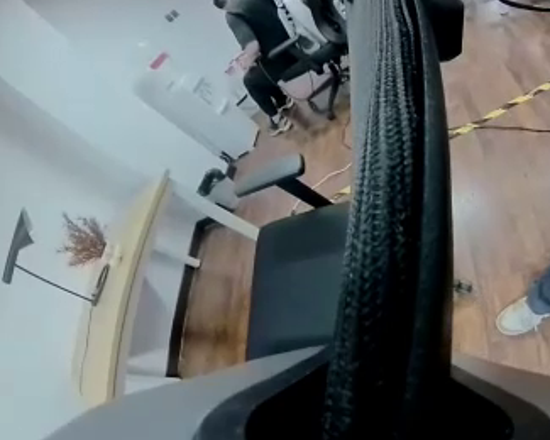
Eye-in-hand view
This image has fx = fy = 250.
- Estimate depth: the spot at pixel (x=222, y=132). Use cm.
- Roughly 226.8 cm
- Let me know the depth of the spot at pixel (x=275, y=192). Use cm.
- Roughly 181.2 cm
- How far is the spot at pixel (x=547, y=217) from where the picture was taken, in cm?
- Roughly 55.6 cm
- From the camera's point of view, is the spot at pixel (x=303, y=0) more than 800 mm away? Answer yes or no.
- Yes
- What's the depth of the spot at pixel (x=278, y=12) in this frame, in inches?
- Roughly 53.6 in
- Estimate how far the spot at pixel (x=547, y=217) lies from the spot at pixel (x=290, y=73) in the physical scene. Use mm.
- Roughly 1658 mm
